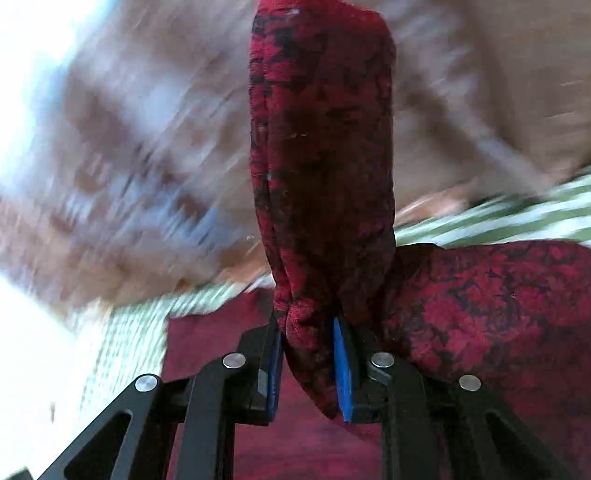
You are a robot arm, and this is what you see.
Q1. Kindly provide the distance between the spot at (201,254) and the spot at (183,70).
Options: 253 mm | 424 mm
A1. 253 mm

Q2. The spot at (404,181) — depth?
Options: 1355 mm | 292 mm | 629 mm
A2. 292 mm

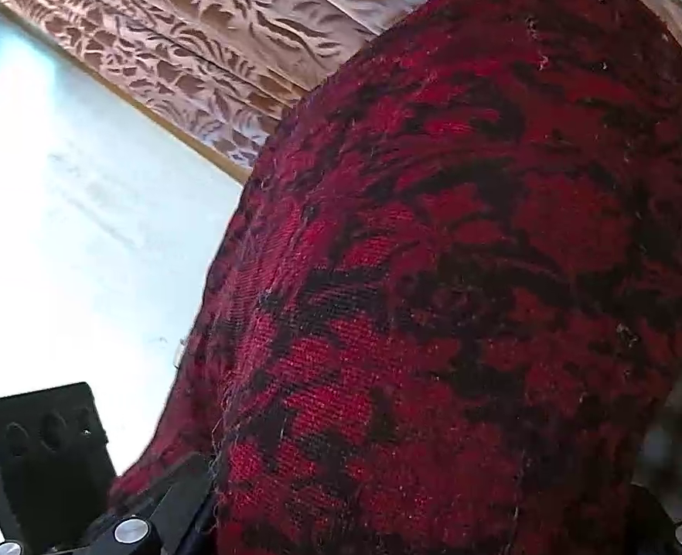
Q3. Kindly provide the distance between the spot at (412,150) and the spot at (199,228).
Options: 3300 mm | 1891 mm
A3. 1891 mm

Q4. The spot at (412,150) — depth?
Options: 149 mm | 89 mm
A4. 89 mm

